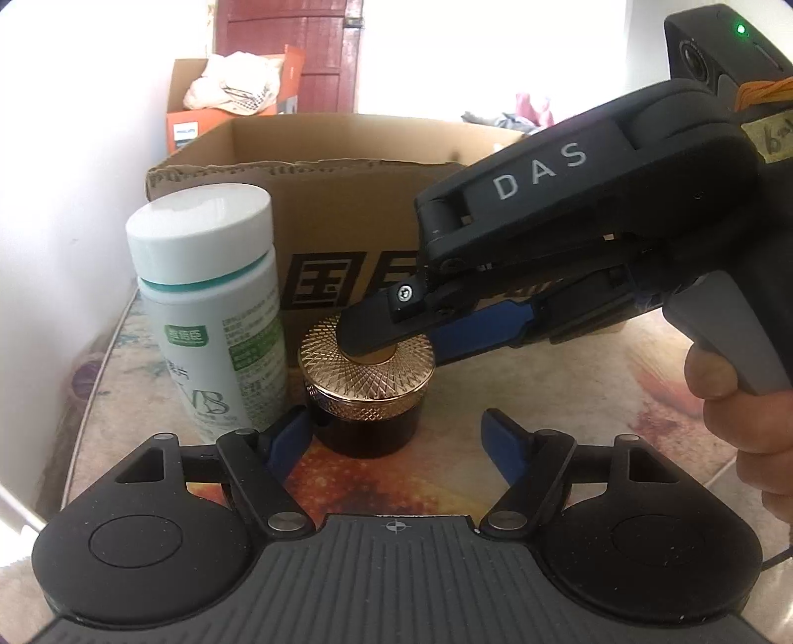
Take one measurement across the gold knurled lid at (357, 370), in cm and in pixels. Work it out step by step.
Real span ≈ 5.2 cm
Edge pixels: (299, 357), (426, 387)
Span in the image = √((426 − 299)² + (387 − 357)²) = 130 px
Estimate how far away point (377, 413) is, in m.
0.14
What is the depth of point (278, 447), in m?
0.10
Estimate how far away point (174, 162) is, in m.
0.14
